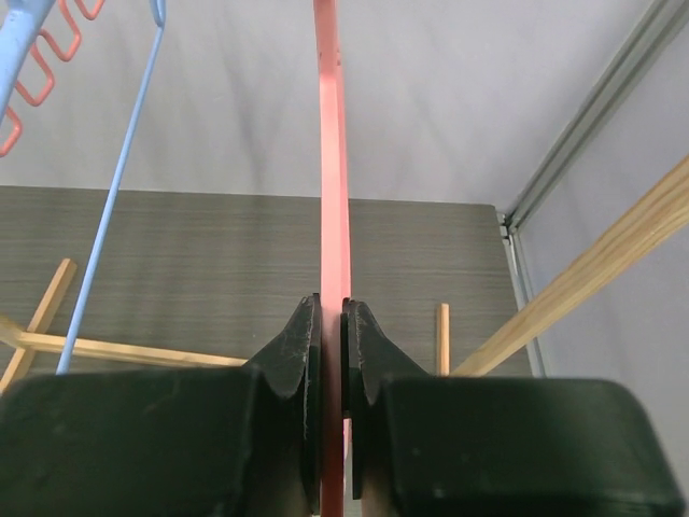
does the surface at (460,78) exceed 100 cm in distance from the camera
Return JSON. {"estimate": false}
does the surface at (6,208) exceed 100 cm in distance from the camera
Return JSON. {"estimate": false}
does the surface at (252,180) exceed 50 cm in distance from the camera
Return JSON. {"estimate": true}
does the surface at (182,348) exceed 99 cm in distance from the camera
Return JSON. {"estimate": false}
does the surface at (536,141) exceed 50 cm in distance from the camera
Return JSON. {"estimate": true}
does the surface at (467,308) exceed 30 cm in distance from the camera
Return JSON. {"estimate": true}
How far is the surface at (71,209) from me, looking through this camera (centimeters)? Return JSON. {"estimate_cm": 72.3}
